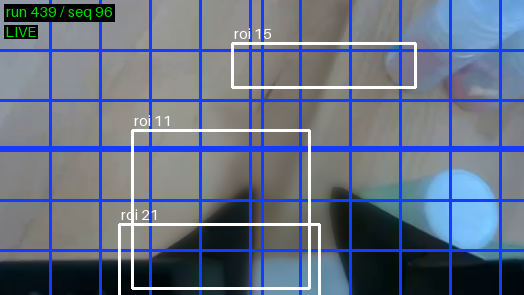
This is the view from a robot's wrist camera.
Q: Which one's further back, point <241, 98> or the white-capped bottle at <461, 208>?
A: point <241, 98>
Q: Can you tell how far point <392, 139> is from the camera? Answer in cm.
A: approximately 16.7 cm
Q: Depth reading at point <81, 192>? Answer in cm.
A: approximately 18.4 cm
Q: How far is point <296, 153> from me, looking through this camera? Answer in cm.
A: approximately 20.4 cm
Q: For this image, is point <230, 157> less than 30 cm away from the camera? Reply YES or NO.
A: YES
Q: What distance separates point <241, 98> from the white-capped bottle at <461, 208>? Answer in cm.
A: approximately 14.9 cm
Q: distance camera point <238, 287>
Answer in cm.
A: approximately 7.5 cm
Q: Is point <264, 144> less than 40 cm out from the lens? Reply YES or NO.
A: YES
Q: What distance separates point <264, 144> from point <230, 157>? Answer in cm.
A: approximately 2.5 cm
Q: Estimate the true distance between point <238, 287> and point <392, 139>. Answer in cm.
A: approximately 13.0 cm
